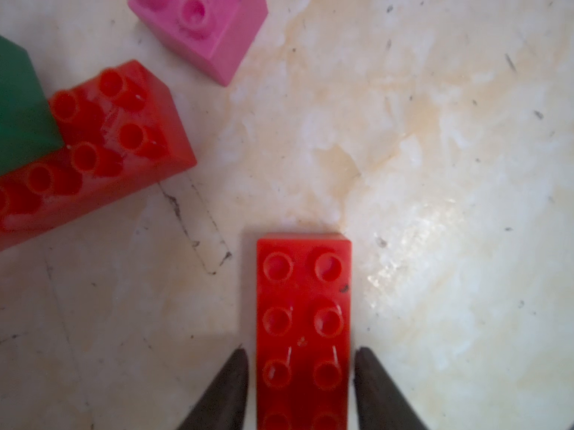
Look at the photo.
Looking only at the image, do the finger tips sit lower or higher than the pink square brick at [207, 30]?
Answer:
The finger tips are lower in the image.
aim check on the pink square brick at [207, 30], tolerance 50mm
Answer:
no
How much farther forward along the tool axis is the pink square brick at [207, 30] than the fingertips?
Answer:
The approach-axis offset between the TCP and the pink square brick at [207, 30] is 0.032m.
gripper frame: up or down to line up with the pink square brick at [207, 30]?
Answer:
To aim directly at the pink square brick at [207, 30], the end effector must shift, in its own frame, up.
